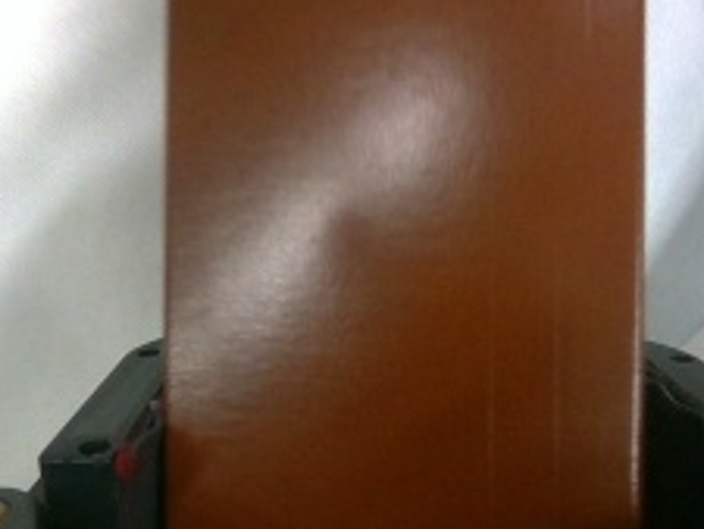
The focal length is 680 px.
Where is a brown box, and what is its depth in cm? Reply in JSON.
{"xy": [402, 302], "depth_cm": 7.6}
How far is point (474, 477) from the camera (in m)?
0.08
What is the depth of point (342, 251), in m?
0.08
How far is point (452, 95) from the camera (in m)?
0.07
